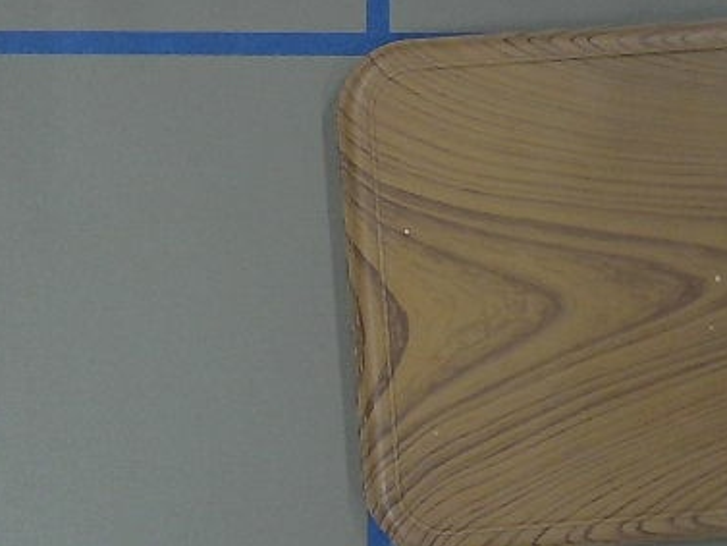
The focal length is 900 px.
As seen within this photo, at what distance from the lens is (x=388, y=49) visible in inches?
14.64

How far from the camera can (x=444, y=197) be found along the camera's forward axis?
37.4cm

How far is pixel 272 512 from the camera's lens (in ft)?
1.268

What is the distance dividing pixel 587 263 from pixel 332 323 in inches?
4.30

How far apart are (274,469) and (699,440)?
0.581 ft

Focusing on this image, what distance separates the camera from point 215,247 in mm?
380

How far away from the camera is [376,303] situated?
375mm

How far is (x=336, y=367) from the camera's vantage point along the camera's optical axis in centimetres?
38.6

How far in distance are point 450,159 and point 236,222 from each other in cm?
9.4

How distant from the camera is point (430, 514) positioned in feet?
1.246

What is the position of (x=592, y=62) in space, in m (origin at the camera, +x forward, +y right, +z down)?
(0.376, 0.096, -0.088)

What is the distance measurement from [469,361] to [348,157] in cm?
9.9

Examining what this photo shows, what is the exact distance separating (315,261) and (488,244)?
0.240ft

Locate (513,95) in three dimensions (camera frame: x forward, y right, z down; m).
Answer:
(0.374, 0.063, -0.074)

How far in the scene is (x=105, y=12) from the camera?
37.4 cm

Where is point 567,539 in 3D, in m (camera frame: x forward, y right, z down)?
(0.385, 0.084, 0.110)

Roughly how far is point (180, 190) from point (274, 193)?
0.133 ft

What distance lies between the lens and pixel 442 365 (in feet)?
1.239
